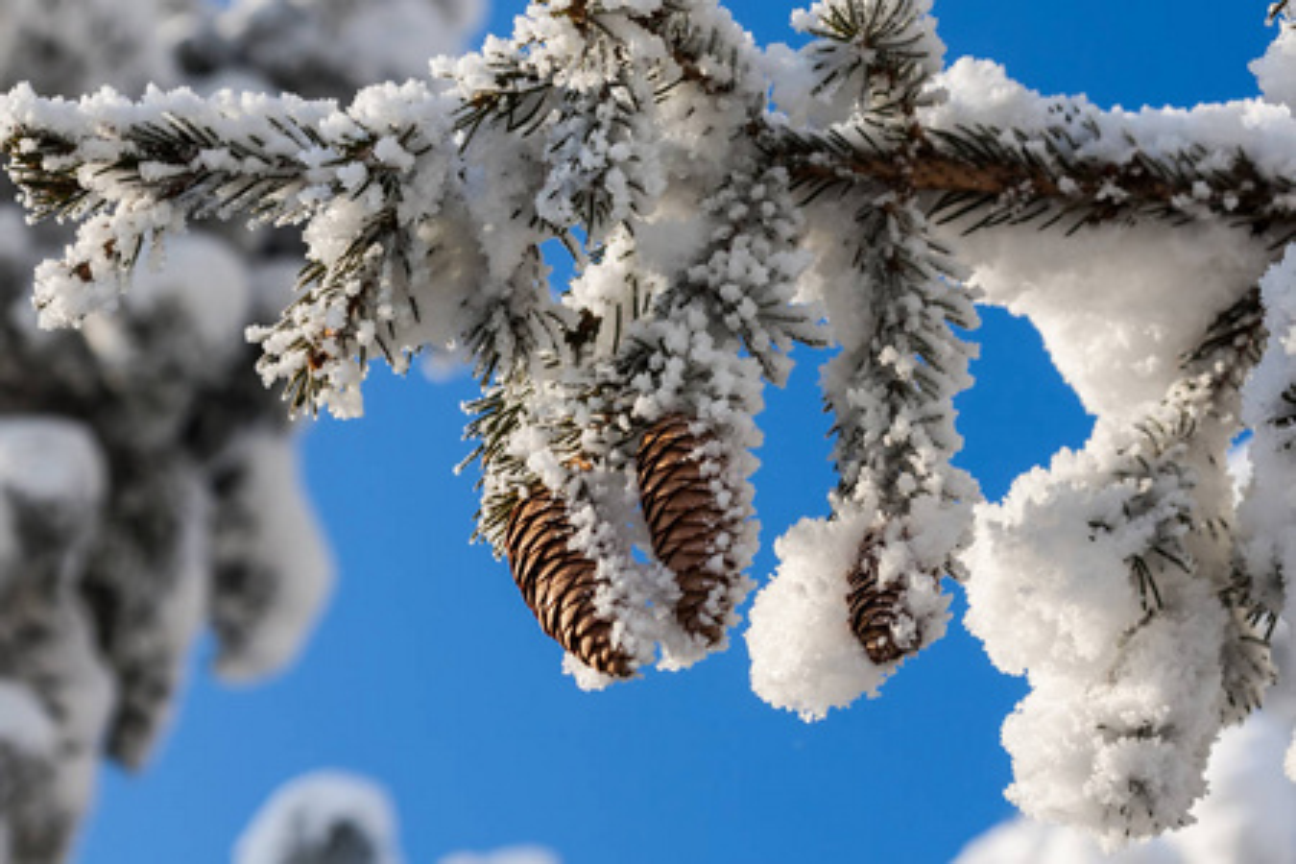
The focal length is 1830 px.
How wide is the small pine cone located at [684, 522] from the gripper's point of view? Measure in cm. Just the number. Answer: 2.5
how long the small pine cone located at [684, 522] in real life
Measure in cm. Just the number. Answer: 7.5
